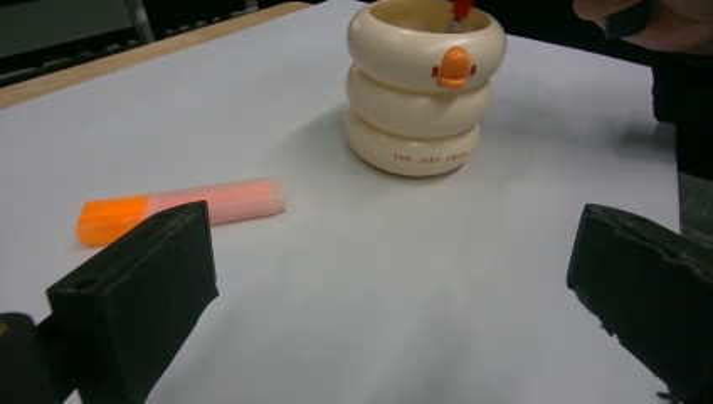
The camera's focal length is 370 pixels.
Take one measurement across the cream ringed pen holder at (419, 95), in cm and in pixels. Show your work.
Actual size ≈ 9.4 cm
Edge pixels: (347, 85), (489, 90)
Size in pixels = √((489 - 347)² + (90 - 85)²) = 142 px
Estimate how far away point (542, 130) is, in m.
0.328
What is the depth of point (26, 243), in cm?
20.6
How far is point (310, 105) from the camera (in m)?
0.342
